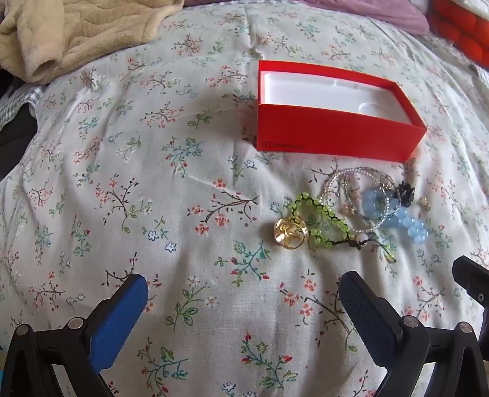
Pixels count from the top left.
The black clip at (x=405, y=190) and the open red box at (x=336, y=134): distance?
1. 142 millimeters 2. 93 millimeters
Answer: 2
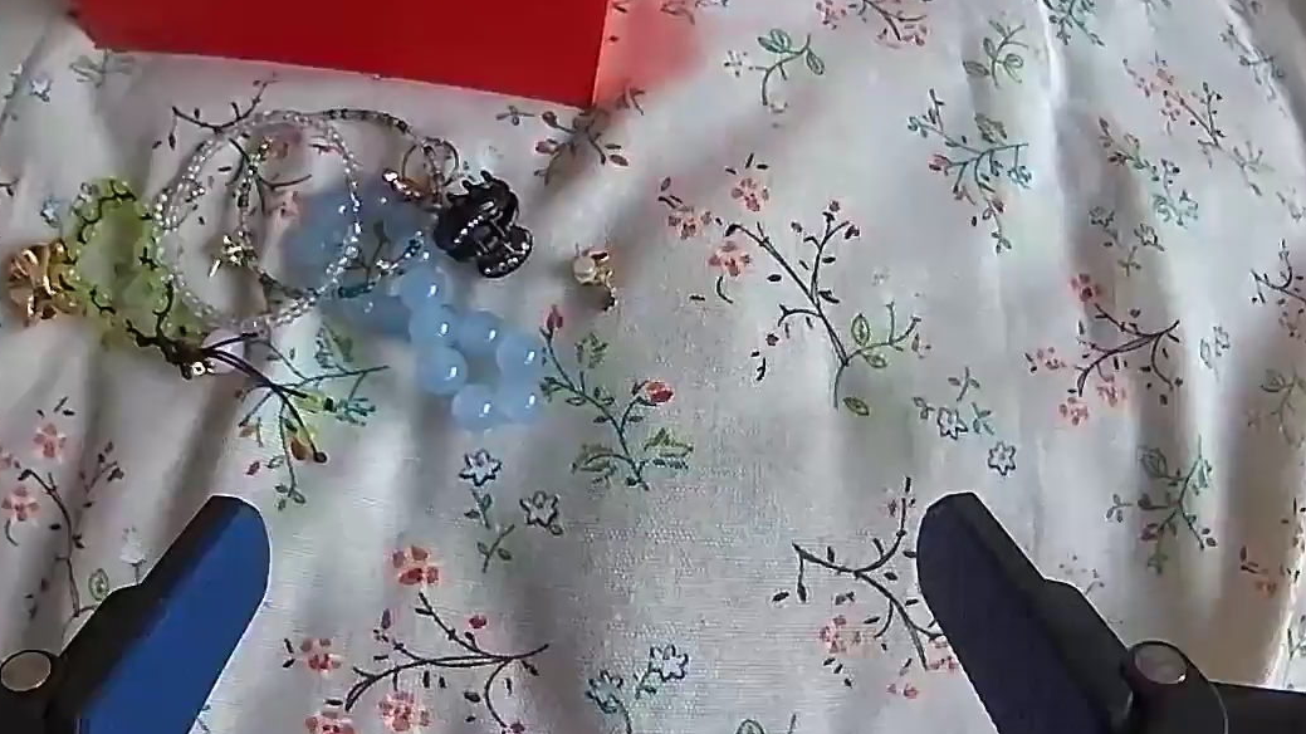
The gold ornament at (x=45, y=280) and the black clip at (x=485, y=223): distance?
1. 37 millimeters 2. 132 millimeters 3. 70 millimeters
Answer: 2
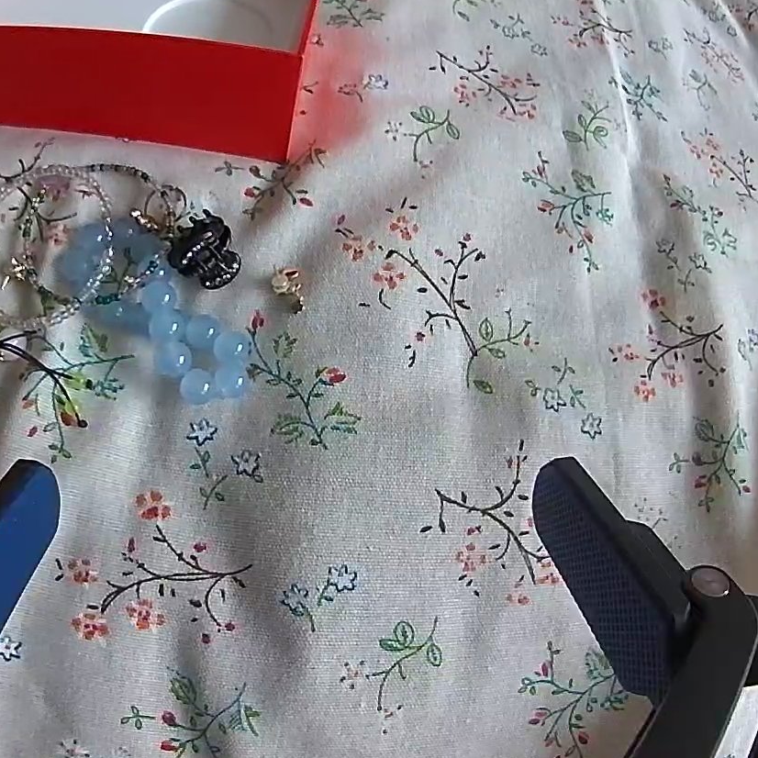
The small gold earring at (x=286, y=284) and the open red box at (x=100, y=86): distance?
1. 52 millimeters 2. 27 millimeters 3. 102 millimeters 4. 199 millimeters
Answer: 3
